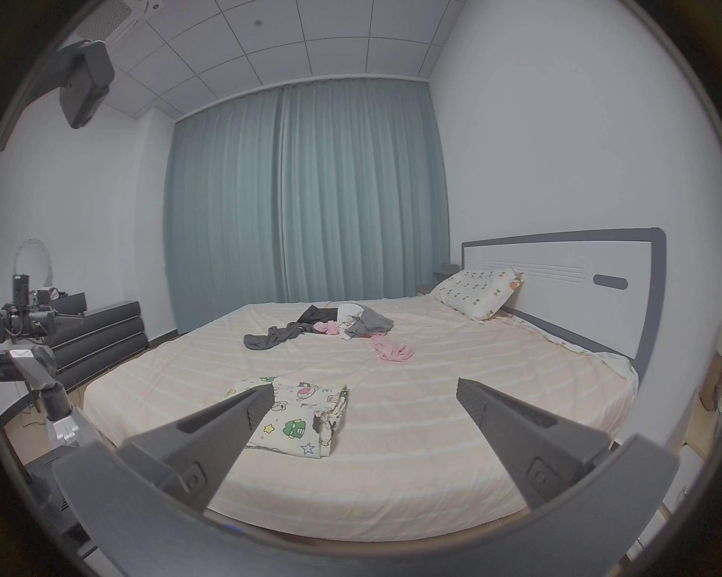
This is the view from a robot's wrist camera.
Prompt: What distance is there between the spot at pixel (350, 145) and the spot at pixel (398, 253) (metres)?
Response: 1.21 m.

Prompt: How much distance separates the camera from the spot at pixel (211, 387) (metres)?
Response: 0.47 m.

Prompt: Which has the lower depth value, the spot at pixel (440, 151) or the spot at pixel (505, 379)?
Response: The spot at pixel (505, 379).

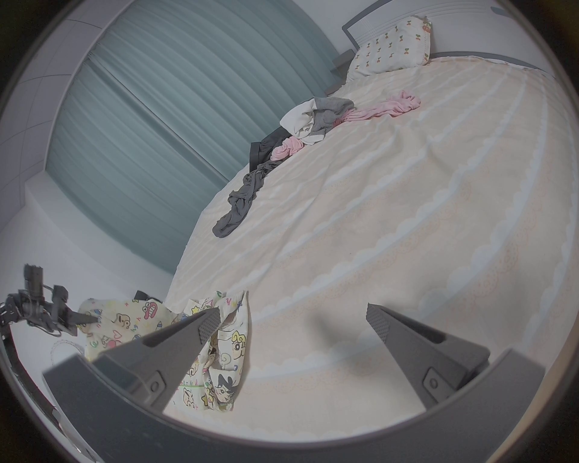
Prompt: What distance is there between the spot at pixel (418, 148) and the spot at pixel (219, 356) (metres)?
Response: 0.42 m.

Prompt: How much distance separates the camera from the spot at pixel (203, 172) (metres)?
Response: 1.37 m.

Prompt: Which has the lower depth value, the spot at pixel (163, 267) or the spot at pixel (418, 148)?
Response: The spot at pixel (418, 148).

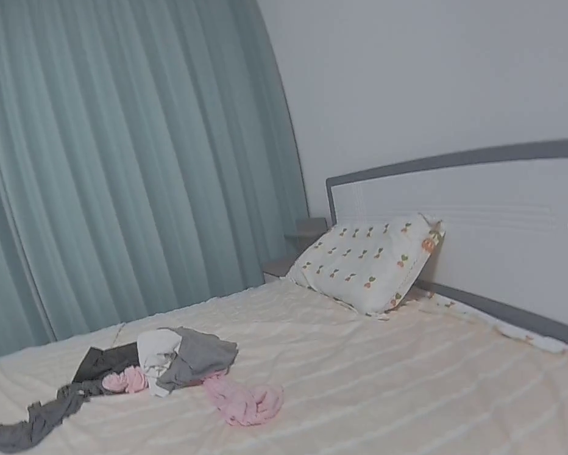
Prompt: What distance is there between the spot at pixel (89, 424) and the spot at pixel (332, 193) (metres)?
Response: 1.48 m.

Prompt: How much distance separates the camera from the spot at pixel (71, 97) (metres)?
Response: 1.49 m.

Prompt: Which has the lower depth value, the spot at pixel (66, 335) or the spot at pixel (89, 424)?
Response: The spot at pixel (89, 424).

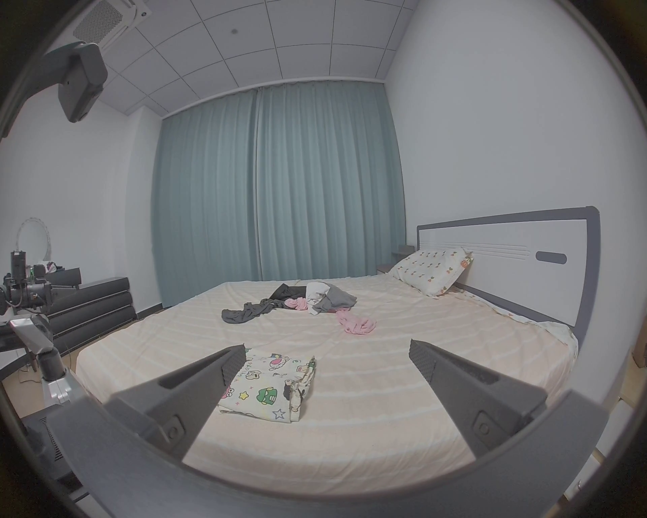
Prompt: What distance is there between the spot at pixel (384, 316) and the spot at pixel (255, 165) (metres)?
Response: 1.99 m.

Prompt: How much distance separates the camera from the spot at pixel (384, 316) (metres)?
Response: 0.73 m.

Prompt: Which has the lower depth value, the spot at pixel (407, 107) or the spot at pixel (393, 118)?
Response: The spot at pixel (407, 107).

